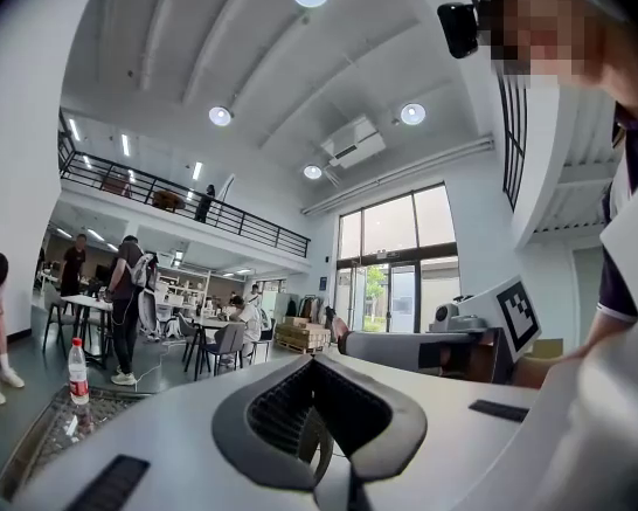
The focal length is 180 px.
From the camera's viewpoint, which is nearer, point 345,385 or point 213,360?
point 345,385

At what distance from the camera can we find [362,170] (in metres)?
4.666

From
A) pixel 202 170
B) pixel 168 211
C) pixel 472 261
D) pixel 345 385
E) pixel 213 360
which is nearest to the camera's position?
pixel 345 385

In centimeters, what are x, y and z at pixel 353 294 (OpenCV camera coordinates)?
(87.4, 96.5, 432.9)

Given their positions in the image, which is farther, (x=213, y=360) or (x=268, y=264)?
(x=268, y=264)

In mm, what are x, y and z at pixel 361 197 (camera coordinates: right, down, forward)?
(1210, -1665, 4875)

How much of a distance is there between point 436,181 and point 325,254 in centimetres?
349.4

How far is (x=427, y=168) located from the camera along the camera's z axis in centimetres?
363.7

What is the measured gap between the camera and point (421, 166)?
3596 mm

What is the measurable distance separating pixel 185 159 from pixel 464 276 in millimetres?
7154

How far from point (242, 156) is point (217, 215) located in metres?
1.920

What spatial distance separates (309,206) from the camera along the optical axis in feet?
19.631

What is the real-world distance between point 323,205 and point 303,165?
133.1 cm

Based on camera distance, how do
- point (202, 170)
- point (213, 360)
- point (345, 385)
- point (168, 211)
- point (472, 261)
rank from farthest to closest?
point (202, 170)
point (168, 211)
point (472, 261)
point (213, 360)
point (345, 385)

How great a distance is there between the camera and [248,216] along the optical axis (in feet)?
14.684

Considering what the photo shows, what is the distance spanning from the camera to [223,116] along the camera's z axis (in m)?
2.734

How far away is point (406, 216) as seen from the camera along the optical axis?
4091 mm

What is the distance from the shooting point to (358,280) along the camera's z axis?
4.466 meters

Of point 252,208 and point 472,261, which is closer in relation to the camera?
point 472,261

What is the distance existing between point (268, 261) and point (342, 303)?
2304 mm

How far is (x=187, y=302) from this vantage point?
3131 mm

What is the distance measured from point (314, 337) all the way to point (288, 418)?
394.4 cm

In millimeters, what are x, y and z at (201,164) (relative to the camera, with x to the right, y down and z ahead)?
(-3185, -2587, 4052)
